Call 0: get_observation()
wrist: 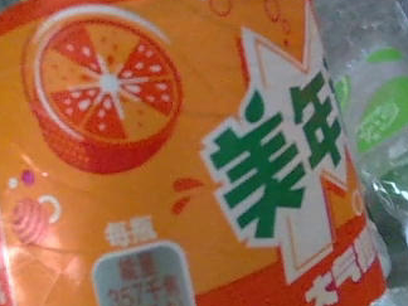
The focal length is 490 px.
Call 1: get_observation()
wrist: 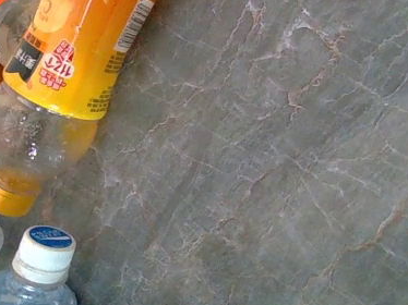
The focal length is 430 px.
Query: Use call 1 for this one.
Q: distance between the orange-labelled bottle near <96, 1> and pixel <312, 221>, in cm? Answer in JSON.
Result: {"result_cm": 15.4}
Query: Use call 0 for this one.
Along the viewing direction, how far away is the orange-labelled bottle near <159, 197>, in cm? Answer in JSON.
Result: {"result_cm": 5.5}
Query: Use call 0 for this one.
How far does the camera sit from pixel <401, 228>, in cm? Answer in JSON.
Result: {"result_cm": 30.3}
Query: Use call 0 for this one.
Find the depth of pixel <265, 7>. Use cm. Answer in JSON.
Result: {"result_cm": 6.6}
